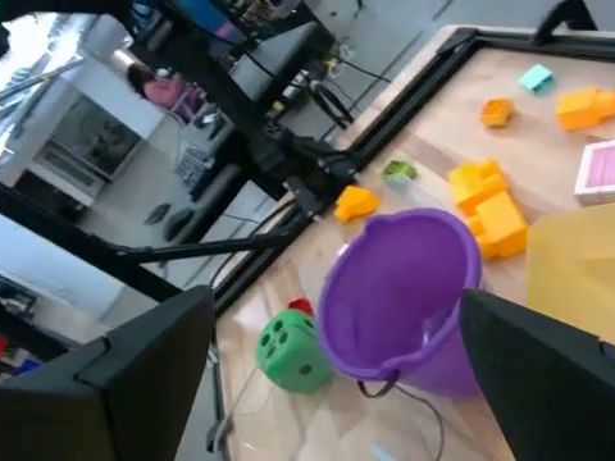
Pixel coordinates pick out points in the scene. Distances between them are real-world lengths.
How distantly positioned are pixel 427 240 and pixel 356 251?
0.07m

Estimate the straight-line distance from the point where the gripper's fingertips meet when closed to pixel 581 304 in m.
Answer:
0.37

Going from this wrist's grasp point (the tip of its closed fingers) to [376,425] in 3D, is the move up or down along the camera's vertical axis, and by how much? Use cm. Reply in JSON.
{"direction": "down", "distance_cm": 19.5}

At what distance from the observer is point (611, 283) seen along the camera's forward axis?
0.37 meters

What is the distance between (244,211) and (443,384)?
975 millimetres

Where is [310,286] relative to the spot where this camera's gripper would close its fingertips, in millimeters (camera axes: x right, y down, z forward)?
(-3, 73, 583)

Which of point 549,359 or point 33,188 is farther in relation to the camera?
point 33,188

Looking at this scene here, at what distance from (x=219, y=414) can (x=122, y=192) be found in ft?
15.35

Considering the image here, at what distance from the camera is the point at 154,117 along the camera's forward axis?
16.728 ft

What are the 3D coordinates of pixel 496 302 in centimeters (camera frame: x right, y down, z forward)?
(4.2, 1.6, 9.4)

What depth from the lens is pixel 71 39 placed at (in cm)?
448.7

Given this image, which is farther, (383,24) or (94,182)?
(94,182)

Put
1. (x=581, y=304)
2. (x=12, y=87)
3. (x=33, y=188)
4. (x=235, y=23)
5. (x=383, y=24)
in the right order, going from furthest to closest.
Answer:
(x=33, y=188) > (x=12, y=87) > (x=383, y=24) > (x=235, y=23) > (x=581, y=304)

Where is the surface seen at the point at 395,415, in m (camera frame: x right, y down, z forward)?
(0.094, 0.199, 0.447)

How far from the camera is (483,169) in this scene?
52.4 centimetres

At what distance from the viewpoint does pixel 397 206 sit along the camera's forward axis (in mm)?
650

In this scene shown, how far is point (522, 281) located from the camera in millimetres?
432

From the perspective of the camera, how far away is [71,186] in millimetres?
4885

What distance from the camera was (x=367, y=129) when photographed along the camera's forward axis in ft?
2.68

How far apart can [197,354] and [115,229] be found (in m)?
5.02

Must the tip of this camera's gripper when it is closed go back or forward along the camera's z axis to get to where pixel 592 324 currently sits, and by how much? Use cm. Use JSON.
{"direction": "forward", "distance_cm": 25.5}

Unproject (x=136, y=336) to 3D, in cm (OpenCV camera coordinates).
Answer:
(-3.1, 1.9, 7.4)

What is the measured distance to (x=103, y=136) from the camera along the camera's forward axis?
16.115ft

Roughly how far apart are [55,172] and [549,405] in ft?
18.38

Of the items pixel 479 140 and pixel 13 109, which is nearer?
pixel 479 140

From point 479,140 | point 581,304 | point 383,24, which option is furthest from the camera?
point 383,24

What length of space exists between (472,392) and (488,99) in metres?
0.45
